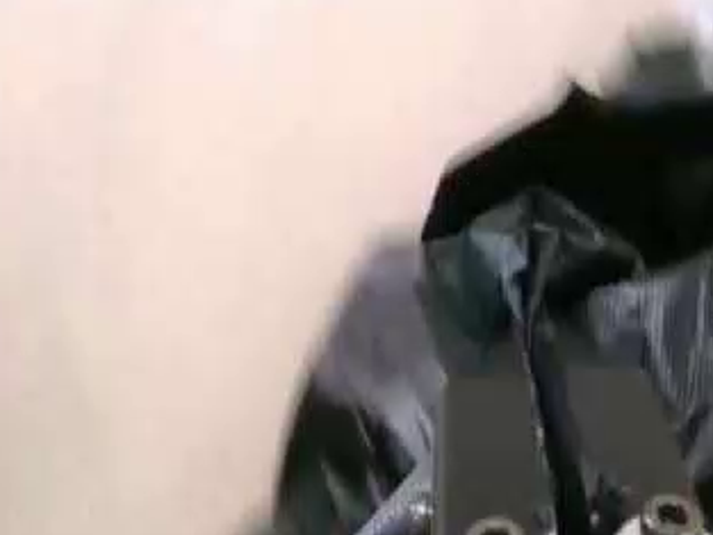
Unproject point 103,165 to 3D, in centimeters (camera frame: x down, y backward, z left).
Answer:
(-5.3, -55.4, 17.6)

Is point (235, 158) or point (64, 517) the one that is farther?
point (64, 517)

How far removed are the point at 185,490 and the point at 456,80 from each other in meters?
0.282

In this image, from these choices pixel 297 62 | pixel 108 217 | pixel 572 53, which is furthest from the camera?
pixel 108 217

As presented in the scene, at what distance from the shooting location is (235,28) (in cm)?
48.5

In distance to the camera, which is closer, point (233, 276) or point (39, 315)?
point (233, 276)

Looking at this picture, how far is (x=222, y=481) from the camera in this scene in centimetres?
50.1

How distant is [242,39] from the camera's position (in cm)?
48.2

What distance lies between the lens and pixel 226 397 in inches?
19.56

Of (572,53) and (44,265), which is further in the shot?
(44,265)

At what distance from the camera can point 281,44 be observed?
1.530ft

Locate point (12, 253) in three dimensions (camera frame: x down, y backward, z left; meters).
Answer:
(-0.007, -0.612, 0.264)

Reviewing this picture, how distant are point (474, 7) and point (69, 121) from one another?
32.3cm

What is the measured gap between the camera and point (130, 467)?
21.60 inches

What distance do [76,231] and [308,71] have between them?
221mm

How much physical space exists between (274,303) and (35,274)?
0.230 meters

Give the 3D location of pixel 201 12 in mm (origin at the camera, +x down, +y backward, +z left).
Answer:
(-122, -500, 97)

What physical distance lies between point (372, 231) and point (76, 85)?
26.1 centimetres

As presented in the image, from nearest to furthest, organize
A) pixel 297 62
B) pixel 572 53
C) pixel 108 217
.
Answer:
pixel 572 53
pixel 297 62
pixel 108 217

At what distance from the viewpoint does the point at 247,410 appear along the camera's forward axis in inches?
19.19

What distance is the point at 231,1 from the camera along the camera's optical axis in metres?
0.487

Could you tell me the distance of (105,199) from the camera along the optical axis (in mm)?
554

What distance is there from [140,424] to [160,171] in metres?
0.135
